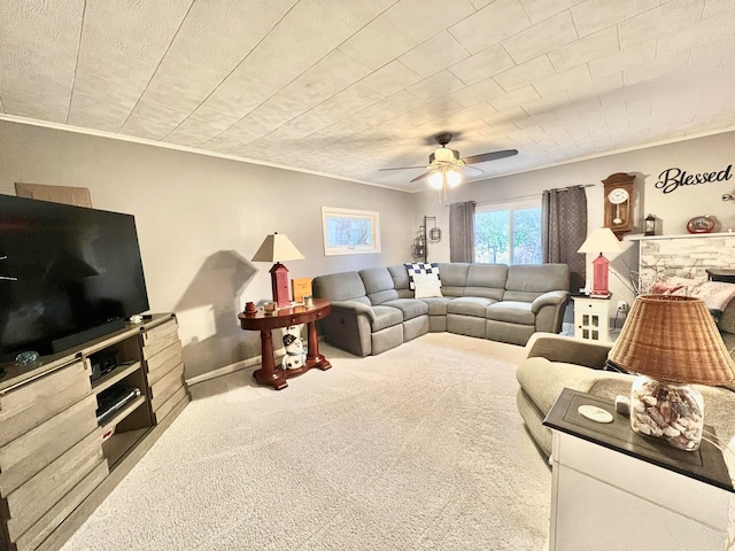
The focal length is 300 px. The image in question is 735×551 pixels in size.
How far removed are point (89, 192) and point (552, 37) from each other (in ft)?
11.1

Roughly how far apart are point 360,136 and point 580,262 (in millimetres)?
3491

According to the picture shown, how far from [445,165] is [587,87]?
1.16 metres

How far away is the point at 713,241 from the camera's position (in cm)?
313

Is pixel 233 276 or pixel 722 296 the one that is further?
pixel 233 276

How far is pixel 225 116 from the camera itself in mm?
2305

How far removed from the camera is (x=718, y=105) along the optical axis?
8.14 feet

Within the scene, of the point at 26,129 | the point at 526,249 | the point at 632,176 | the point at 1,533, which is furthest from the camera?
the point at 526,249

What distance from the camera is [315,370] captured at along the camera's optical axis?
3270mm

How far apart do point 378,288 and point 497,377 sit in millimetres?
2200

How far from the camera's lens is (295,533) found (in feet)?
4.54

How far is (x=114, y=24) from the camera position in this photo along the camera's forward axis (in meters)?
1.32

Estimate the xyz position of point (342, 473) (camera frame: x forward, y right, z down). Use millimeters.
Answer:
(1735, -144, 1157)

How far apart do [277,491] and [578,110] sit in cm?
353

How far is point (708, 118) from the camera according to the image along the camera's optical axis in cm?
279

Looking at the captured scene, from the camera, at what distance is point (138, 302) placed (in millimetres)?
2320

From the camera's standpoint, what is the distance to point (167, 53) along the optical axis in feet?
5.02

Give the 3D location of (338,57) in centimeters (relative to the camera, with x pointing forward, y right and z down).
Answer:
(164, -16, -120)

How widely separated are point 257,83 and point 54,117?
1.58 m

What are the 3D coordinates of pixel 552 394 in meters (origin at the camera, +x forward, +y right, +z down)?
(1.56, 0.98, 0.63)

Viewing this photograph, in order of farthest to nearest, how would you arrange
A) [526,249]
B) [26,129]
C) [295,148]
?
1. [526,249]
2. [295,148]
3. [26,129]

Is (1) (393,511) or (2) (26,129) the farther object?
(2) (26,129)

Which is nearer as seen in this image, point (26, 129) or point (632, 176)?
point (26, 129)
